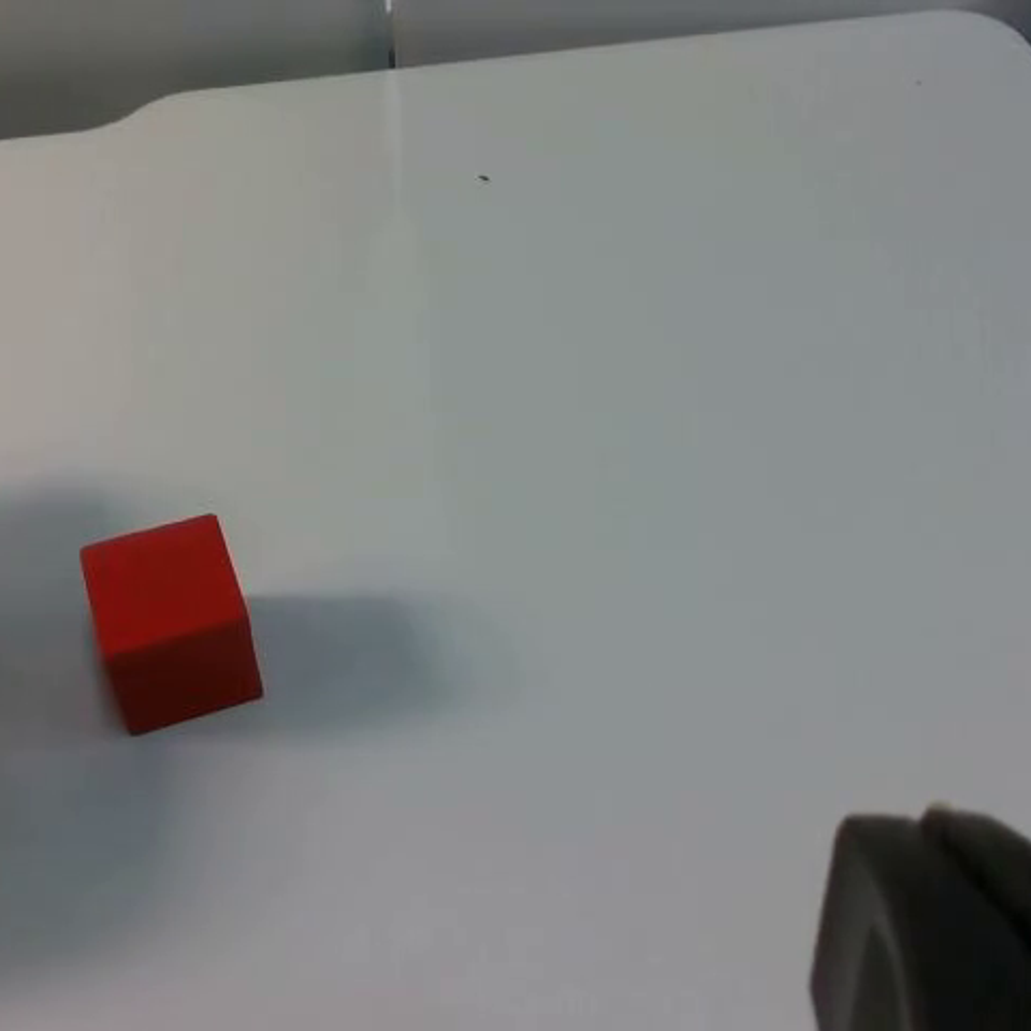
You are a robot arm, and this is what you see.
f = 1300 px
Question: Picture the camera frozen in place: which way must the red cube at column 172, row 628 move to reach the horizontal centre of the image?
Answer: right

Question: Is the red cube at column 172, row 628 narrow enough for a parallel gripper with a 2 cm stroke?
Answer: no

